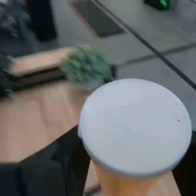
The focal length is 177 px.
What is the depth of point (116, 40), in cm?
247.7
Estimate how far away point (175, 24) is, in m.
2.91
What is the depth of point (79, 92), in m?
0.61
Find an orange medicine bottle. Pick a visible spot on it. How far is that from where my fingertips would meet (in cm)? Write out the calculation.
Where the fingertips would meet: pixel (130, 128), depth ≈ 10.9 cm
Orange medicine bottle: pixel (133, 130), depth ≈ 7.6 cm
Ahead = object depth − fingertip depth = 7.6 − 10.9 = -3.3 cm
Right of the fingertips ≈ -0.2 cm
Down from the fingertips ≈ -0.4 cm
Distance = √(ahead² + right² + down²) = √((-3.3)² + (-0.2)² + (-0.4)²) = 3.3 cm
